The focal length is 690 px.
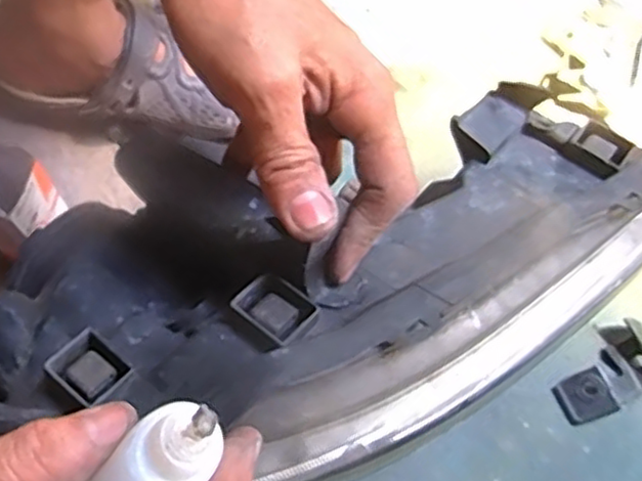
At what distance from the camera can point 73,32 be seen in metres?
0.498

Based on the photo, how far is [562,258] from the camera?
1.043ft

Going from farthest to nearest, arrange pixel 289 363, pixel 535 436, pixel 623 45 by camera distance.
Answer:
pixel 623 45 > pixel 535 436 > pixel 289 363

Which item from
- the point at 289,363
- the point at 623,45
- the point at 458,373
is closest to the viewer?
the point at 289,363

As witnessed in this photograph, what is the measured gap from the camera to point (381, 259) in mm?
304

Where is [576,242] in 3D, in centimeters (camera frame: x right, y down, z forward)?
(11.8, 0.1, 32.5)

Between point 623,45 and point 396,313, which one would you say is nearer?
point 396,313

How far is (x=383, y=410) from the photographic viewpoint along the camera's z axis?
28.3cm

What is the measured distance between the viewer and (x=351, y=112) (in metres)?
0.264

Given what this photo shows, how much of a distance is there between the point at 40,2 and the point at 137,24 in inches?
2.97

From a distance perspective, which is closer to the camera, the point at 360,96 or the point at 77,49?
the point at 360,96

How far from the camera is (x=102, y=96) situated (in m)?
0.534

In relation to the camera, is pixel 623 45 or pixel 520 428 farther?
pixel 623 45

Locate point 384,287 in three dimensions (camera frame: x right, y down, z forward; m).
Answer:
(0.027, 0.020, 0.296)

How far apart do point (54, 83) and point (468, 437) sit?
415mm

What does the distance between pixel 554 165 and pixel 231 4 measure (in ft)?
0.652

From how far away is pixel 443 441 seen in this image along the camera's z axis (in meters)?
0.503

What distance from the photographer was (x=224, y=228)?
0.302 meters

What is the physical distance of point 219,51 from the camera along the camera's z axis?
23.7 cm

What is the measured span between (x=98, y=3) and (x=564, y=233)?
359 mm

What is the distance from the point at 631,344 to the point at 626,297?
0.117 feet

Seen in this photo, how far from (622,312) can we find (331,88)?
375 mm

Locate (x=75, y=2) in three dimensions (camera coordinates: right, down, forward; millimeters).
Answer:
(-174, -169, 482)
